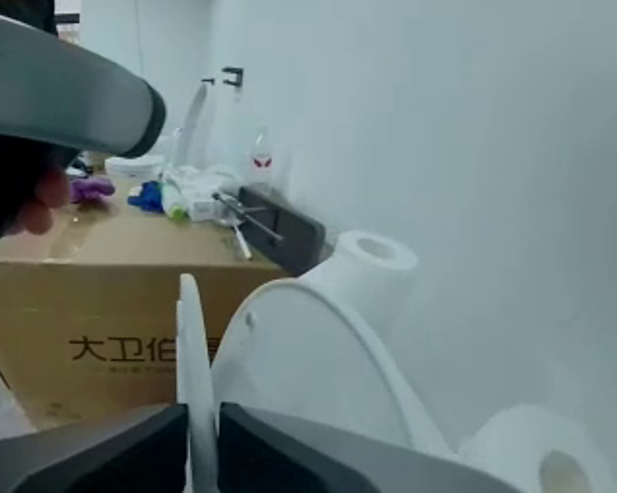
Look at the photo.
Relative to the camera, pixel 431,307 sits at a depth of 45 centimetres.
Relative to the camera, pixel 82,375 sits at a depth of 49 centimetres.
Relative to the camera, pixel 290,63 sits at a depth of 91 centimetres.
